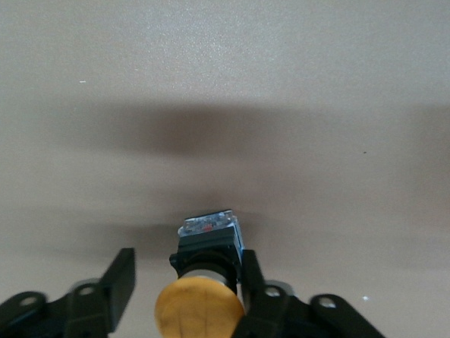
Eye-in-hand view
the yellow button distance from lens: 12.0 centimetres.
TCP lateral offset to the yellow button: Right 0.5 centimetres.
